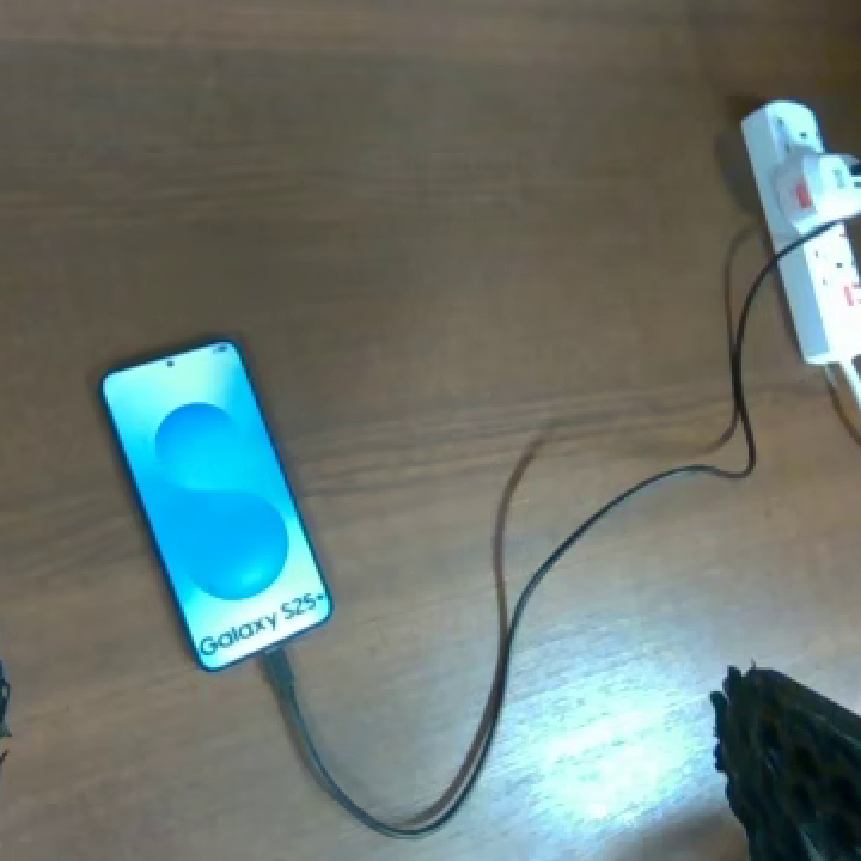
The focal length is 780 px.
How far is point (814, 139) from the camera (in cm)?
61.5
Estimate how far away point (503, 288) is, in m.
0.501
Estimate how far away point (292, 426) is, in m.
0.429
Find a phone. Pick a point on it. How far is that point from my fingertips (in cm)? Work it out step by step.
Where the fingertips would meet: pixel (368, 707), depth: about 9.5 cm
Phone: pixel (180, 402), depth: about 39.8 cm
Ahead = object depth - fingertip depth = 39.8 - 9.5 = 30.3 cm
Right of the fingertips: about -9.9 cm
Down from the fingertips: about -4.9 cm
Distance = sqrt(ahead^2 + right^2 + down^2) = sqrt(30.3^2 + (-9.9)^2 + (-4.9)^2) = 32.3 cm
